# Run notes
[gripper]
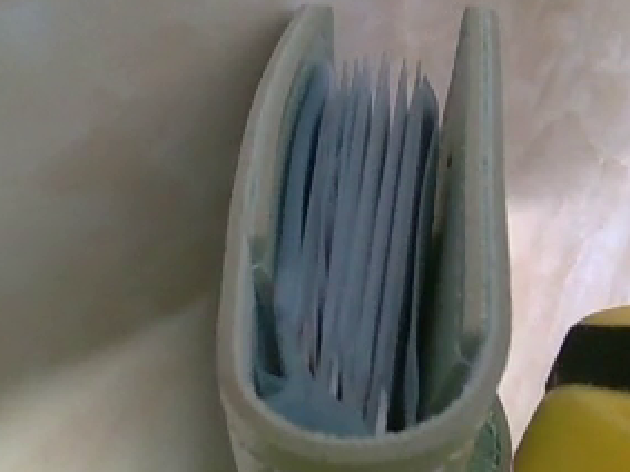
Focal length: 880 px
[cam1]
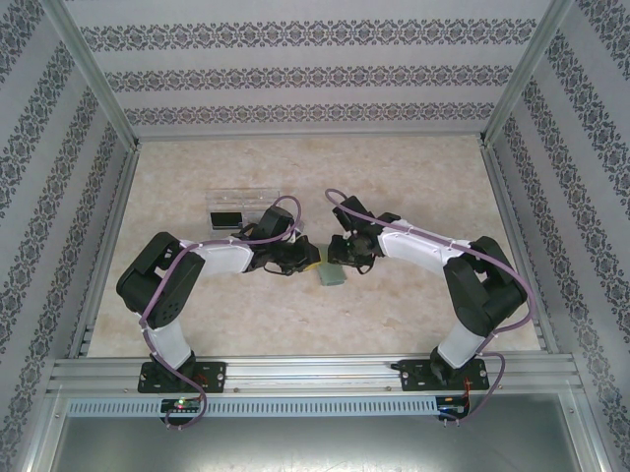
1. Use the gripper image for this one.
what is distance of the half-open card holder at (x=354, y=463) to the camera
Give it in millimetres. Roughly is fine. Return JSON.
{"estimate_mm": 57}
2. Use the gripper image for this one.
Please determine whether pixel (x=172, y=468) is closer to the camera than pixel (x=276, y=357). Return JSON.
{"estimate": false}
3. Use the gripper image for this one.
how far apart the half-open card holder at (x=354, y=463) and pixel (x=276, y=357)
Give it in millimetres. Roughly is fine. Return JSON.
{"estimate_mm": 30}
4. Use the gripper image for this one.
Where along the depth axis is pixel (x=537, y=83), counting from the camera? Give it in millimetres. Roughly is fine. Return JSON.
{"estimate_mm": 179}
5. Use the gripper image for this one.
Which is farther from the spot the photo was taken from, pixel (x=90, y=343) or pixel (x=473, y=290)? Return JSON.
{"estimate": "pixel (x=90, y=343)"}
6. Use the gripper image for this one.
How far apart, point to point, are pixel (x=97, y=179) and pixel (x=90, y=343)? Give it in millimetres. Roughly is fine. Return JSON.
{"estimate_mm": 22}
